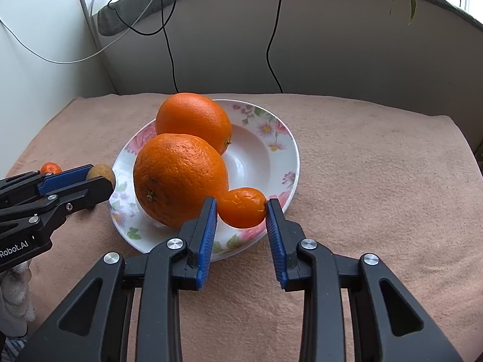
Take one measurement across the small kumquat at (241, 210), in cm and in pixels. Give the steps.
Physical size ≈ 2.4 cm
Opposite edges: (241, 187), (242, 228)
Size in pixels = √((242 - 241)² + (228 - 187)²) = 41 px
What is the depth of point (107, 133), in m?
0.286
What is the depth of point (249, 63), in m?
0.401
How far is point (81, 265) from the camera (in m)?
0.142
